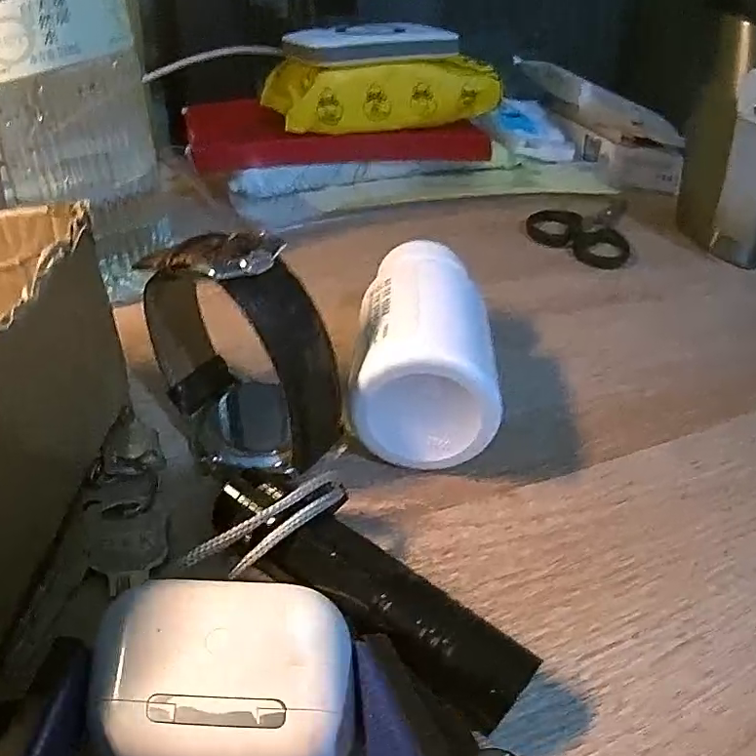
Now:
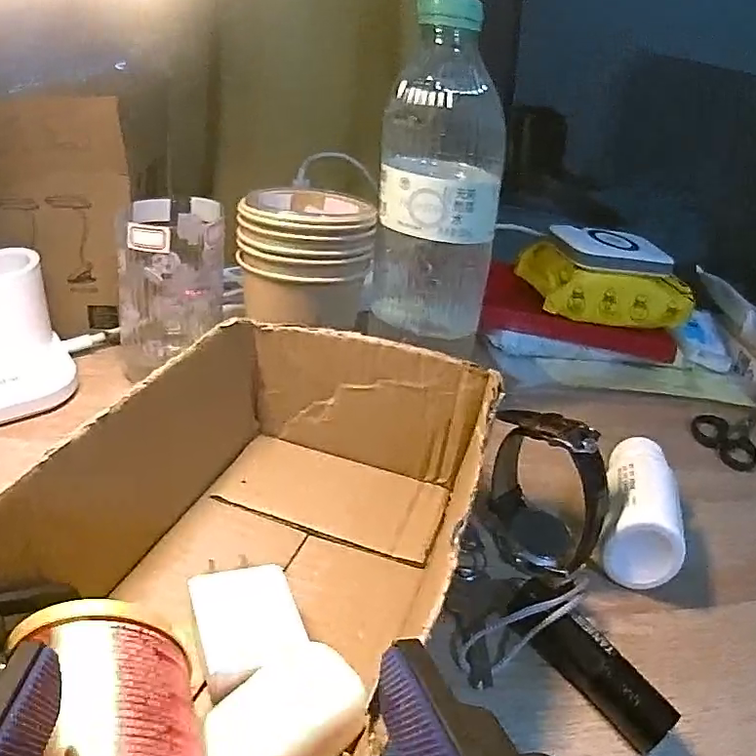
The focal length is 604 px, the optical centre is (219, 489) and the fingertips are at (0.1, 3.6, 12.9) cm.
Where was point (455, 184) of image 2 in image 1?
out of view
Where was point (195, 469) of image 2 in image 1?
out of view
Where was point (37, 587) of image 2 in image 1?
out of view
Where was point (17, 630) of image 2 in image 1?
out of view
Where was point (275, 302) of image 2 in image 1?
out of view
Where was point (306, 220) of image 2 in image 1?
out of view
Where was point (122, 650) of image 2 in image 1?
out of view
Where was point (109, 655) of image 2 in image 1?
out of view
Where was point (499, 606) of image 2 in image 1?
[184, 546]
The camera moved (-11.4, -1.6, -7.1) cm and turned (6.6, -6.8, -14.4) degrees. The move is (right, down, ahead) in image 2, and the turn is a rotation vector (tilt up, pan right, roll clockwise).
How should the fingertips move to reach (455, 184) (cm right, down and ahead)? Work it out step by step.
In image 1: out of view, so can't triangulate
Depth by eye ≈ 24.2 cm
Right of the camera ≈ 11.1 cm
Down from the camera ≈ -14.4 cm
Offset = (right, down, depth) - fingertips = (11.1, -14.4, 24.2) - (0.1, 3.6, 12.9) = (11.0, -18.0, 11.3) cm
Between the fingers? no
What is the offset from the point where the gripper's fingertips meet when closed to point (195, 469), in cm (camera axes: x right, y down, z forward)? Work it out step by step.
In image 1: out of view, so can't triangulate
Depth by eye ≈ 27.3 cm
Right of the camera = (x - centre x) × depth / focal length = (195 - 219) × 27.3 / 604 = -1.1 cm
Down from the camera = (y - centre y) × depth / focal length = (469 - 489) × 27.3 / 604 = -0.9 cm
Offset = (right, down, depth) - fingertips = (-1.1, -0.9, 27.3) - (0.1, 3.6, 12.9) = (-1.2, -4.5, 14.4) cm
Between the fingers? no
